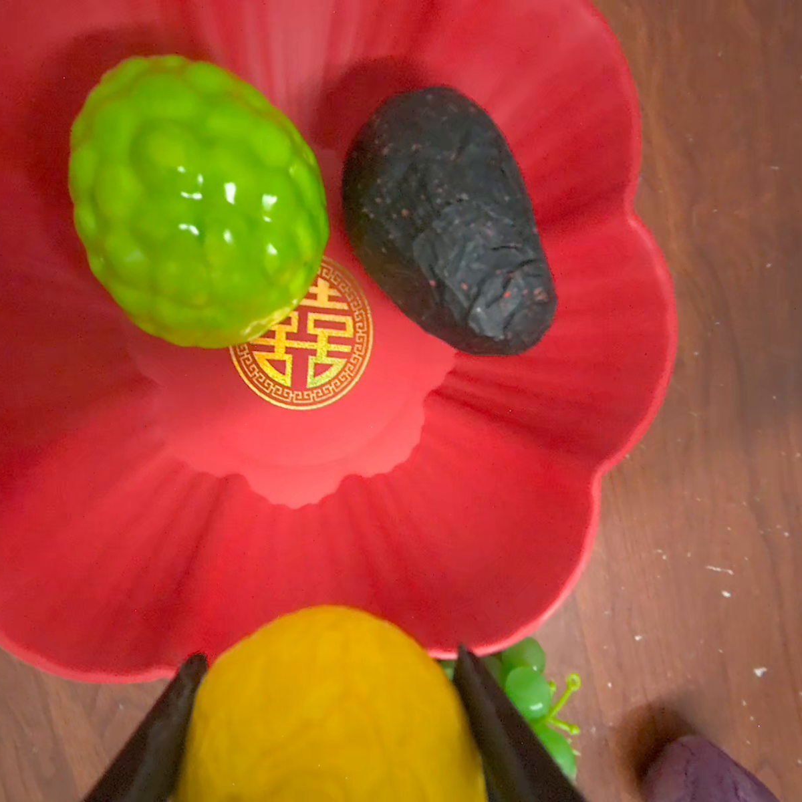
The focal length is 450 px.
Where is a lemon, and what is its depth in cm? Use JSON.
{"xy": [329, 716], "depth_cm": 6.6}
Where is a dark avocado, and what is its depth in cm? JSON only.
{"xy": [440, 224], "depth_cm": 13.9}
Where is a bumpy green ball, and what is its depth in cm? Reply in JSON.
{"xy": [195, 179], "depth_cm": 11.4}
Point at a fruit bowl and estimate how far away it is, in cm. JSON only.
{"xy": [173, 494], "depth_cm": 17.8}
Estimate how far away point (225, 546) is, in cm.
17.8
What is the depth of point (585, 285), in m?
0.171
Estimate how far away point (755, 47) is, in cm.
21.0
